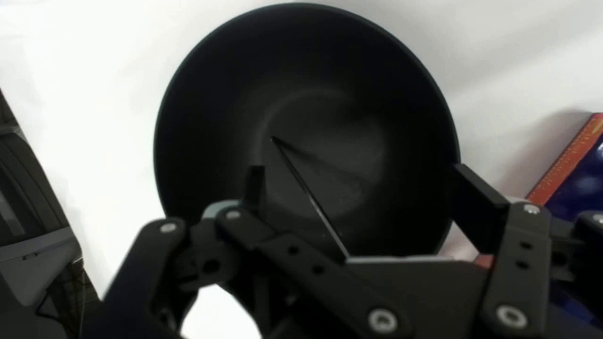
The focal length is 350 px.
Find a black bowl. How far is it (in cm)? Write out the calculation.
Location: (300, 74)
Edges: (166, 93), (458, 160)
Apparent size = √((458 - 166)² + (160 - 93)²) = 300 px
True size ≈ 18.2 cm
Distance from the camera = focal length · true size / apparent size = 350 · 18.2 / 300 = 21.2 cm
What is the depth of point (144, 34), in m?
0.308
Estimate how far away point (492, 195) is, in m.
0.130
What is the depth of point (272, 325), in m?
0.075
